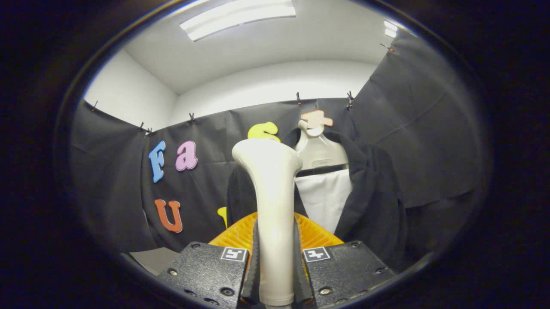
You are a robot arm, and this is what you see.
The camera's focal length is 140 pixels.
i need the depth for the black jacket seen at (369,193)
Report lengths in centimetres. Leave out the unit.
22.4
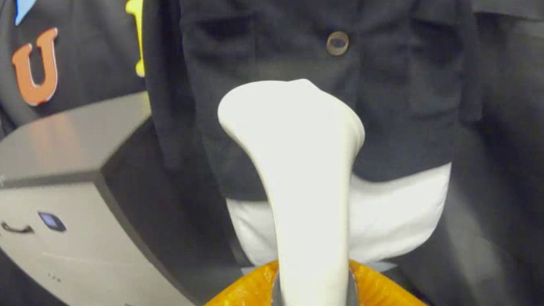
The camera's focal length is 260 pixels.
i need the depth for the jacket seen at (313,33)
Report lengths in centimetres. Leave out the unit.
23.6
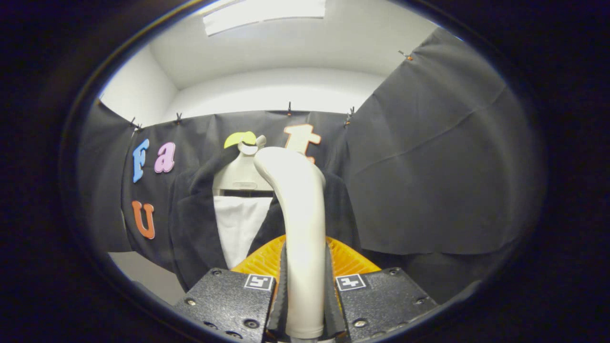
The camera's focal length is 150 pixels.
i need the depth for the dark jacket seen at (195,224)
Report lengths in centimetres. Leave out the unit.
19.1
